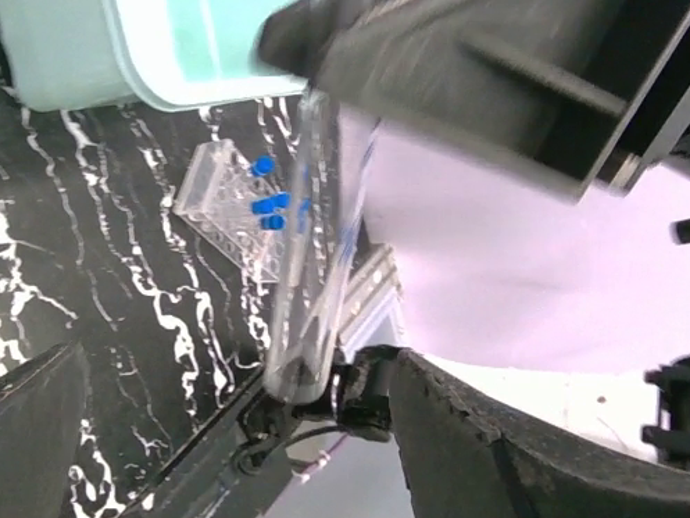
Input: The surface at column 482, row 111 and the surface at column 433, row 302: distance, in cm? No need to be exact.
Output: 75 cm.
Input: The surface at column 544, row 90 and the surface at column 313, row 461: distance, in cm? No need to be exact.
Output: 60 cm.
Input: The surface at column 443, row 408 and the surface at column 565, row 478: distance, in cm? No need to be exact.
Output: 4 cm.
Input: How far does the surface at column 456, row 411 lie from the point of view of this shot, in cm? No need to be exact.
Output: 10 cm.
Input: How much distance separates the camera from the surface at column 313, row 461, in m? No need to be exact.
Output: 0.69 m.
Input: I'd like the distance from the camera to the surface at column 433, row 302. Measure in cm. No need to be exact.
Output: 89 cm.
